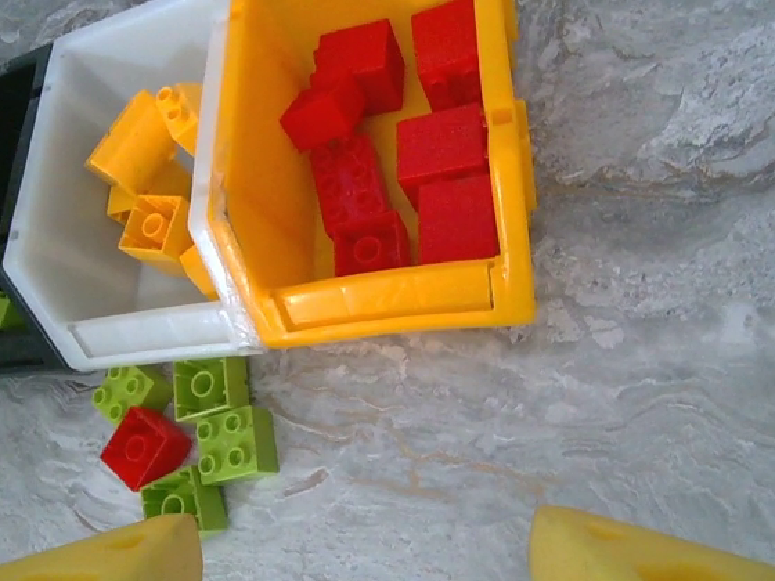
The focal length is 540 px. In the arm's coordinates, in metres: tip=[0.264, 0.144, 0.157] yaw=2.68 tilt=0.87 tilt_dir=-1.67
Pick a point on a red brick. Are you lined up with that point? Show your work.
Red brick: pixel (144, 446)
Where the gripper would land if lowered vertically: (506, 531)
Offset right in the image ≈ -0.168 m
Offset up in the image ≈ 0.044 m
Image right, in the arm's axes = (cos(yaw), sin(yaw)) = (cos(2.68), sin(2.68)) = (-0.895, 0.445)
Image up, in the arm's axes = (-sin(yaw), cos(yaw)) = (-0.445, -0.895)
Move = offset right × image right + offset up × image up = -0.168 × (-0.895, 0.445) + 0.044 × (-0.445, -0.895) = (0.131, -0.114) m
New position = tip + move = (0.264, 0.144) + (0.131, -0.114) = (0.395, 0.030) m
Distance to move = √(0.131² + (-0.114)²) = 0.174 m
Lined up (within 0.02 m)? 0.174 ≥ 0.02, so no
